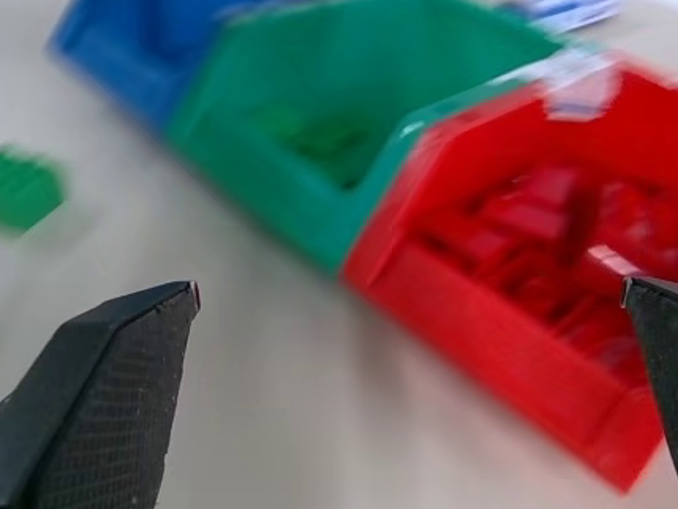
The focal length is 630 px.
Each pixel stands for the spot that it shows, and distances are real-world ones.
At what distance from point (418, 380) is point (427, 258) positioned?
45mm

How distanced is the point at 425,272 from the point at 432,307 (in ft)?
0.042

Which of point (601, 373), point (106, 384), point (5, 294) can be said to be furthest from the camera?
point (5, 294)

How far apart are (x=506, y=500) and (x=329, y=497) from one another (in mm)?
55

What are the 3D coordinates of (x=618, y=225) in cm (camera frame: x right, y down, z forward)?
(11.1, -1.2, 24.1)

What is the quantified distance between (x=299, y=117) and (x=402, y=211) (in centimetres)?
11.8

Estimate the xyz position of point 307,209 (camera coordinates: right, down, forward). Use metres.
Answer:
(-0.012, -0.018, 0.250)

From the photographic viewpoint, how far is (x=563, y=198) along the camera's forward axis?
0.256 metres

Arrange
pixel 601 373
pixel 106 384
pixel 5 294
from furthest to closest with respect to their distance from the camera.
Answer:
pixel 5 294 → pixel 601 373 → pixel 106 384

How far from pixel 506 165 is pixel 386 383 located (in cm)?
10.7

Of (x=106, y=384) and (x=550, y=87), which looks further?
(x=550, y=87)

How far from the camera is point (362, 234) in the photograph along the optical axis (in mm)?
235

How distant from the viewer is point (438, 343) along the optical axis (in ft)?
0.737

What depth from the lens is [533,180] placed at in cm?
26.4

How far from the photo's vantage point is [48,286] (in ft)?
0.860

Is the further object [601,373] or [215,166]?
[215,166]

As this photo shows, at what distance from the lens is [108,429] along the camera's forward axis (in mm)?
70

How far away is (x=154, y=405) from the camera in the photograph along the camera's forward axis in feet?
0.276

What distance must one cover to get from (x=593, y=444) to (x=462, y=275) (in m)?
0.070

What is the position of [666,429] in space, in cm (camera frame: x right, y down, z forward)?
(4.8, 2.5, 8.7)

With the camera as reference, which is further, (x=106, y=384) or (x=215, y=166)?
(x=215, y=166)

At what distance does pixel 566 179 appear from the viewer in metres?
0.267

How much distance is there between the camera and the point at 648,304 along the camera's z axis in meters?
0.093
